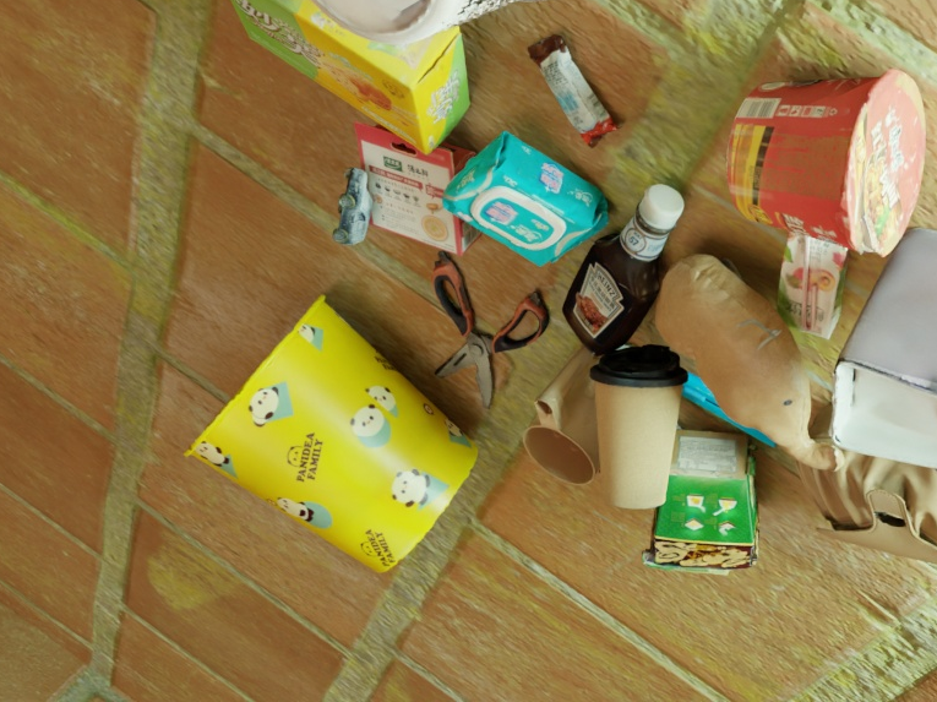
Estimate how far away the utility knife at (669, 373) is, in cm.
112.3
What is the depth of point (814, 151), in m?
0.786
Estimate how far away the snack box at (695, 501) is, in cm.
112.9
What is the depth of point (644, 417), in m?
1.010
